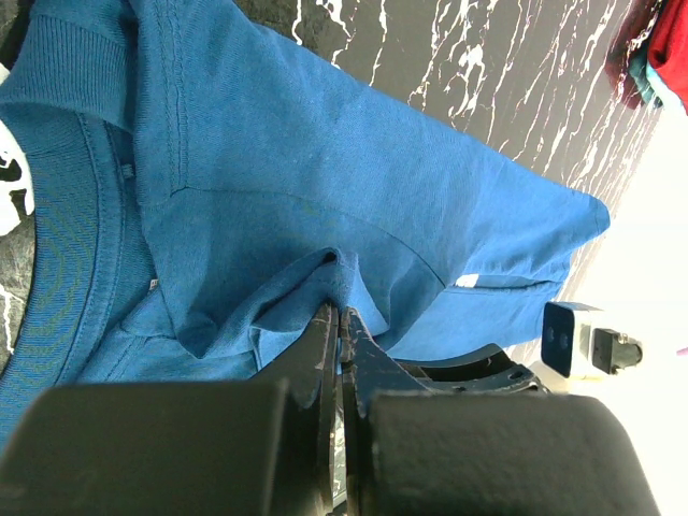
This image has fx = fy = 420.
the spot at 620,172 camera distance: 0.618 m
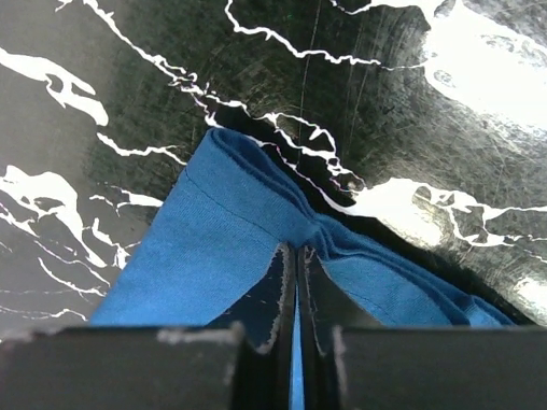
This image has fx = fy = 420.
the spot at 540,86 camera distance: 0.119 m
